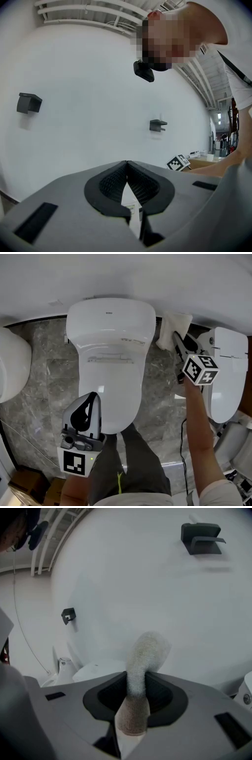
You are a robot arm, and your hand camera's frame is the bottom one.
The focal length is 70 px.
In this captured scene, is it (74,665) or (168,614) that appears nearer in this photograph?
(168,614)

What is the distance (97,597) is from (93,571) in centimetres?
21.7

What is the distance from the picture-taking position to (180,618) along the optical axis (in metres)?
0.280

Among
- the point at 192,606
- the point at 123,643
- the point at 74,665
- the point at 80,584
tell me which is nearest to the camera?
the point at 192,606

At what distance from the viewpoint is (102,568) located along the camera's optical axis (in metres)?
0.398

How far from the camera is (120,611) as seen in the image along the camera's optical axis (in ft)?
1.412

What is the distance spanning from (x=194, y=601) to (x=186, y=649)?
0.236m

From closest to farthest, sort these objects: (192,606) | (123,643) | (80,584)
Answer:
(192,606)
(123,643)
(80,584)

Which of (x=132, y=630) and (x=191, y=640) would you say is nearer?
(x=191, y=640)

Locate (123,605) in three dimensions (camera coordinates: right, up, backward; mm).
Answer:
(-15, 161, -407)

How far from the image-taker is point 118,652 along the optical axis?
54.1cm

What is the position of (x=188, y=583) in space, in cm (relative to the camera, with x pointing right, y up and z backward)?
(26.3, 22.2, -21.3)

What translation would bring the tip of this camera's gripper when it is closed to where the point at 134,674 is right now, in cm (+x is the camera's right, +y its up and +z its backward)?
(0.5, -0.5, 1.1)

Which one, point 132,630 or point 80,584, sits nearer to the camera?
point 132,630

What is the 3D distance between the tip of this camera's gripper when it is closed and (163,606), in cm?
31.5

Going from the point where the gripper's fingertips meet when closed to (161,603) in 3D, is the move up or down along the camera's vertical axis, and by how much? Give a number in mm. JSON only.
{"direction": "up", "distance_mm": 195}

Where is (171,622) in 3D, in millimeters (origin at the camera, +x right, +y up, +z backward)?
(213, 55, -305)

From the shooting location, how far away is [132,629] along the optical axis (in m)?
0.424

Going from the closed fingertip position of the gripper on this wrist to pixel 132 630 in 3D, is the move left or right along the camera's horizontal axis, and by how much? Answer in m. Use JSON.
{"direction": "right", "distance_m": 0.032}

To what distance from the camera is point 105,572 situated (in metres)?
0.399

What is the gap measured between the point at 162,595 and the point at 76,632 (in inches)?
37.65

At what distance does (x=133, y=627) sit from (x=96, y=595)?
1.183ft

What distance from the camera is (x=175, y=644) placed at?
0.322 metres

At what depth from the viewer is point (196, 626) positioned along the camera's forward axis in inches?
9.69

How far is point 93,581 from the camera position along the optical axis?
0.469 meters

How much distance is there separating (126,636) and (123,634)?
21 millimetres

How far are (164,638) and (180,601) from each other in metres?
0.193
